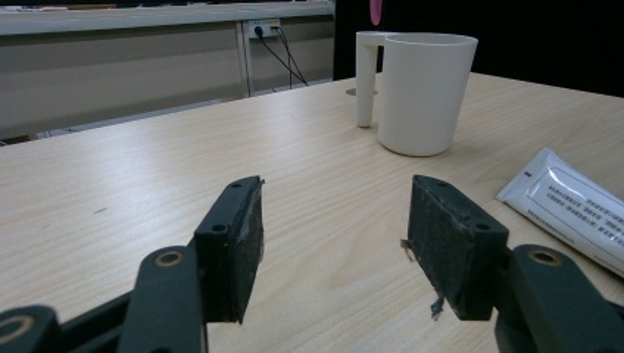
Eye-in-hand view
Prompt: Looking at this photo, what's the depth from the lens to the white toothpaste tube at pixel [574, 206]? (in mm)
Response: Somewhere near 179 mm.

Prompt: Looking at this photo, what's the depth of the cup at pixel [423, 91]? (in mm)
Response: Somewhere near 259 mm.

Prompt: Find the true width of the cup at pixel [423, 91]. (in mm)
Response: Somewhere near 106 mm.

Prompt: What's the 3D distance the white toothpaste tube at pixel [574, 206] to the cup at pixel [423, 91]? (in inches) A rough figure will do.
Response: Estimated: 5 in.

